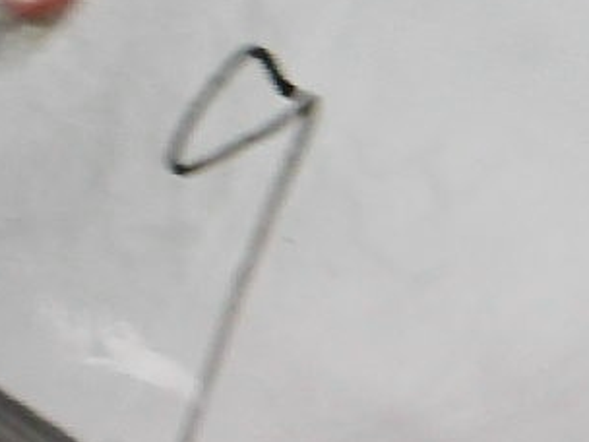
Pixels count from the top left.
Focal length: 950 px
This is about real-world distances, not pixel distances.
Prompt: Please compute the straight-line distance between the point at (227, 117) and the point at (330, 156).
Response: 3.3 centimetres

Prompt: What's the camera's distance to the point at (330, 156)?
Response: 23.8 centimetres

Prompt: How much distance lies between the point at (39, 320) and the point at (111, 159), point to point?
Response: 4.7 centimetres

Prompt: Depth reading at the point at (223, 190)?
Response: 24.7 centimetres

Prompt: How far off is the point at (227, 117) from whoever took this picture?
Response: 25.5 centimetres

Prompt: Estimate depth: the point at (39, 320).
Response: 25.5 centimetres

Prompt: How far does the camera sit from the point at (111, 159)?
Response: 26.6 centimetres

Prompt: What's the depth to the point at (51, 439)?
Response: 23.8 centimetres

